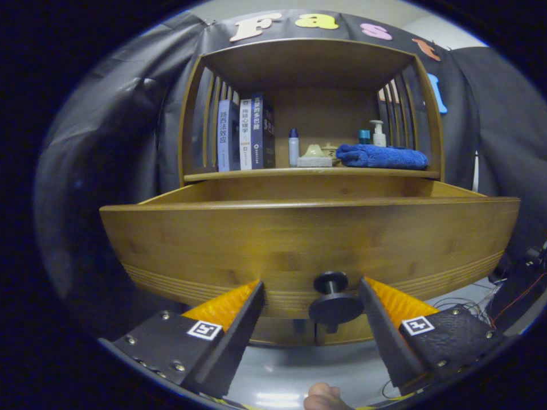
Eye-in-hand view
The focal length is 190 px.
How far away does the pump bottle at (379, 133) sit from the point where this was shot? It's roughly 49.6 centimetres from the lens.
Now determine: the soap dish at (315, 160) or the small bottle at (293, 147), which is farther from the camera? The small bottle is more distant.
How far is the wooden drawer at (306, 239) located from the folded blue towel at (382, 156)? Somewhere around 28.5 centimetres.
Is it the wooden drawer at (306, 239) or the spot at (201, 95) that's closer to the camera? The wooden drawer at (306, 239) is closest.
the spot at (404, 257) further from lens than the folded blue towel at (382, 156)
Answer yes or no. no
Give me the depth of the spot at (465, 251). Maybe 10.8 centimetres.
